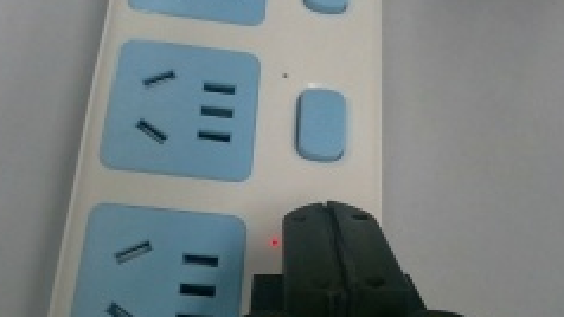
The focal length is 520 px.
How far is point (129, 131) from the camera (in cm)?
11.8
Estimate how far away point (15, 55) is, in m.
0.15
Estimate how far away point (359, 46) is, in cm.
13.2
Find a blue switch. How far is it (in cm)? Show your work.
Location: (321, 124)
Opposite edges: (297, 125), (347, 125)
Span in the image = 347 - 297 = 50 px
True span ≈ 1.2 cm
Distance = focal length · true span / span in the image = 520 · 1.2 / 50 = 12.5 cm
